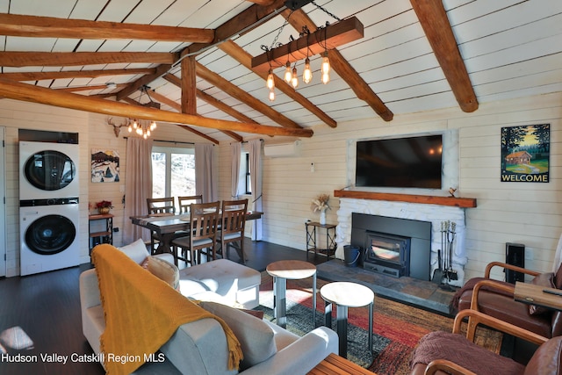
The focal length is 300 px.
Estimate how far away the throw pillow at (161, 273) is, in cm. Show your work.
Edge pixels: (141, 263), (179, 288)
Physical size ~ 32.6 cm
Size in the image = sqrt((179 - 141)**2 + (288 - 263)**2) = 45 px
Depth = focal length * physical size / size in the image = 300 * 32.6 / 45 = 217.3 cm
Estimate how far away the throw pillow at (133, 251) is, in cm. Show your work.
Edge pixels: (120, 250), (143, 240)
Physical size ~ 21.3 cm
Size in the image = sqrt((143 - 120)**2 + (250 - 240)**2) = 25 px
Depth = focal length * physical size / size in the image = 300 * 21.3 / 25 = 255.6 cm
